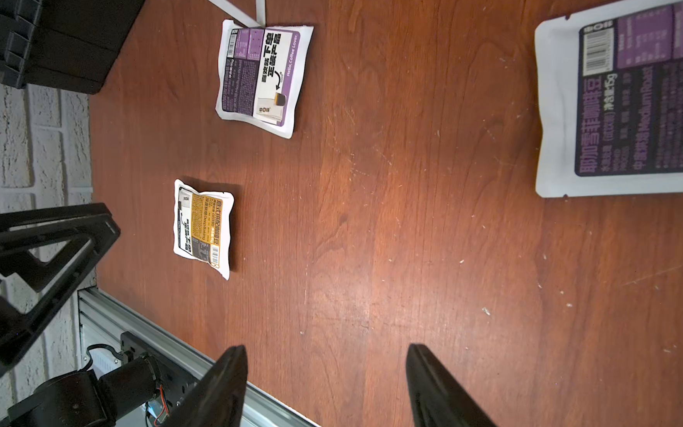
Does the gap between the lens and pixel <79, 156> exceed 100 centimeters?
No
Does the gap between the lens and pixel <469, 247> exceed 8 centimeters?
Yes
Does the gap between the lens and pixel <576, 260> exceed 9 centimeters?
Yes
Does the gap between the lens and pixel <420, 315> exceed 12 centimeters?
Yes
Does the gap between the lens and pixel <558, 55> exceed 7 centimeters?
Yes
Does the gap between the lens and pixel <500, 234> exceed 9 centimeters?
Yes
How far away does pixel <464, 193> sit from the point where this was shot (centimetres)?
19.6
how far pixel <469, 247> from pixel <558, 55>
(in centimetres)
12.2
